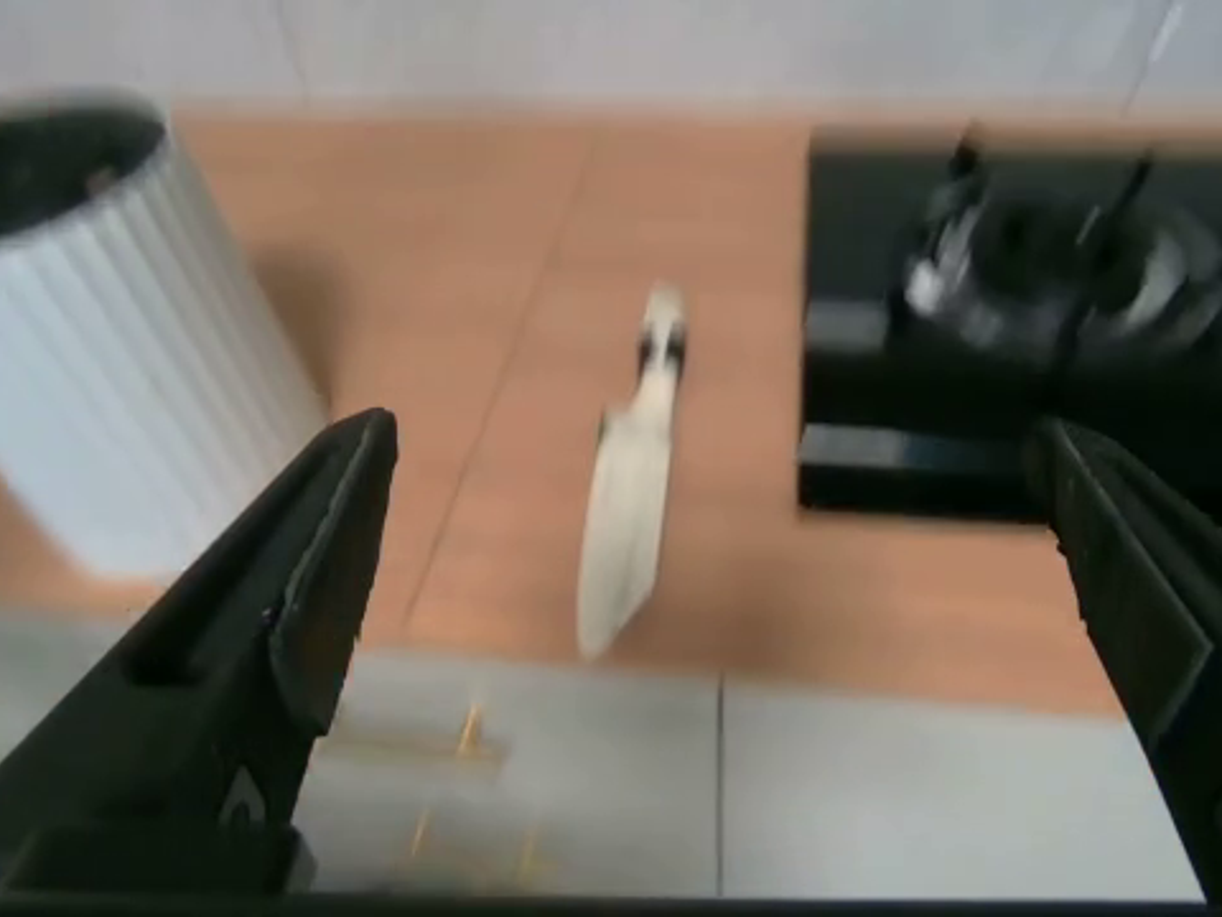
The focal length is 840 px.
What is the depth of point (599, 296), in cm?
58.3
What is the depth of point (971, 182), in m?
0.635
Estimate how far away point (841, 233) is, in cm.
61.4
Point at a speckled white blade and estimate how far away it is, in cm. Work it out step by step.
Pixel: (627, 497)
Opposite edges: (594, 469), (667, 479)
Span in the image = √((667 − 594)² + (479 − 469)²) = 74 px
Physical span ≈ 4.1 cm
Distance from the camera = focal length × physical span ÷ span in the image = 840 × 4.1 ÷ 74 = 46.5 cm
